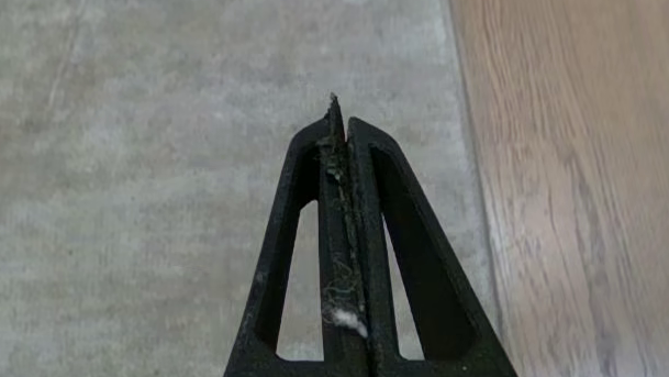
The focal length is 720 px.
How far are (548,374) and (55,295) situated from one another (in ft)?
1.648

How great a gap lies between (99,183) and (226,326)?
8.43 inches

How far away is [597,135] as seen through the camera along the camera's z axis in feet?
2.668

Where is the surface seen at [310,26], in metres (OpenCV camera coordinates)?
(-0.031, -0.192, 0.848)

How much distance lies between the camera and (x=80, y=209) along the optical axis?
2.472ft

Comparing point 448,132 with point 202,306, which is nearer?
point 202,306

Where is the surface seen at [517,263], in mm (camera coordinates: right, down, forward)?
(187, 78, 755)

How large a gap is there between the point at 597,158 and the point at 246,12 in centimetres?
43.5

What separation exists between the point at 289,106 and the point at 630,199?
0.382m

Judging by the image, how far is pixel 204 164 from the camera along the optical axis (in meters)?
0.778

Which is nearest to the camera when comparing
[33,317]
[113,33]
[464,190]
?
[33,317]

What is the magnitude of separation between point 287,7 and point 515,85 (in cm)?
28.4

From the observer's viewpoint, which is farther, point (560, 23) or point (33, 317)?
point (560, 23)

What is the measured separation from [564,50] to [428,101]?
178 millimetres

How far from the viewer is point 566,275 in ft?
2.468

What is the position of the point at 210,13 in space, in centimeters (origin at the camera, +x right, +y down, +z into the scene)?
(-15.2, -21.1, 85.2)

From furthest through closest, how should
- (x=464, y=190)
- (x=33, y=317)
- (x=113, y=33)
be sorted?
(x=113, y=33), (x=464, y=190), (x=33, y=317)

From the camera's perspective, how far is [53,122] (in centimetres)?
79.1

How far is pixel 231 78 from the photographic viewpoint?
0.819 metres

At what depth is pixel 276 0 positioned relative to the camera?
86.1cm

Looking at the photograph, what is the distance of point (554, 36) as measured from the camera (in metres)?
0.862

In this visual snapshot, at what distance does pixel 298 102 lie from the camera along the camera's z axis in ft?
2.654

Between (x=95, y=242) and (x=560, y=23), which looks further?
(x=560, y=23)
